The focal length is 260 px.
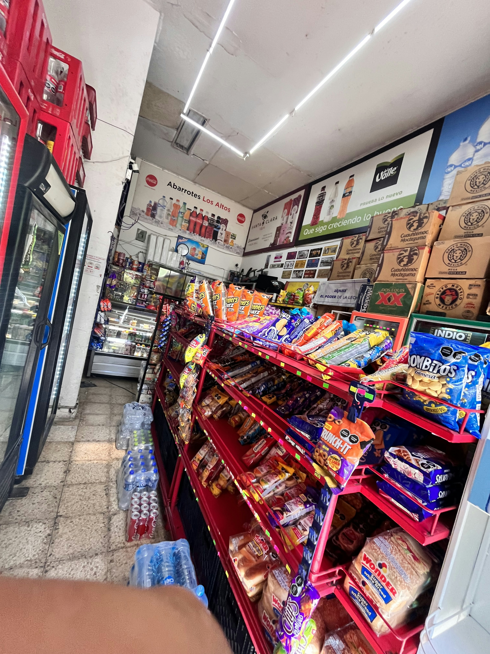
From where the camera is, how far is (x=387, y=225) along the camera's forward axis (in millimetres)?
2820

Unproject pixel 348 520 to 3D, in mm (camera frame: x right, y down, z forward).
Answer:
(473, 881, 1188)

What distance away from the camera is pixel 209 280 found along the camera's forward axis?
21.8 feet

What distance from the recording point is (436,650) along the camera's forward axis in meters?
0.77

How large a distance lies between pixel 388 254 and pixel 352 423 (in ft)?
7.11

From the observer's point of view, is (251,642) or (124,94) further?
(124,94)

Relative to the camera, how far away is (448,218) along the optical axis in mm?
2201

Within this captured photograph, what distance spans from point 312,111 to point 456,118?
1.70m

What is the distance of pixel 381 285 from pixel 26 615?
281 centimetres

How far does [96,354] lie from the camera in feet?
17.0

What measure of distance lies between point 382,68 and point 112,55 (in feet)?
10.0

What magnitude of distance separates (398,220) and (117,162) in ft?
11.0

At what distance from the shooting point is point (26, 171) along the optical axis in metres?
1.09

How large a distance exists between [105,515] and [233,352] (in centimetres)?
176

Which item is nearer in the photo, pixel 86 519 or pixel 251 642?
pixel 251 642

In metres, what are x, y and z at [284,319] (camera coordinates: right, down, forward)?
(0.26, -0.05, 1.73)

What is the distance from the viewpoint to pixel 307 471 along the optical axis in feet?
5.14

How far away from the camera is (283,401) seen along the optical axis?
1.86 meters

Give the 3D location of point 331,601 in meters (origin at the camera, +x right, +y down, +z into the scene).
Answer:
(0.40, 1.27, 1.21)

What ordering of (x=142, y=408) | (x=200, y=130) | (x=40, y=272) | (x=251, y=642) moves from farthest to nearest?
(x=200, y=130)
(x=142, y=408)
(x=40, y=272)
(x=251, y=642)

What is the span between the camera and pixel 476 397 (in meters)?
0.76

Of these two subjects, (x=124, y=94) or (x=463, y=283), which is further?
(x=124, y=94)

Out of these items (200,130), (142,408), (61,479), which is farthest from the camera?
(200,130)
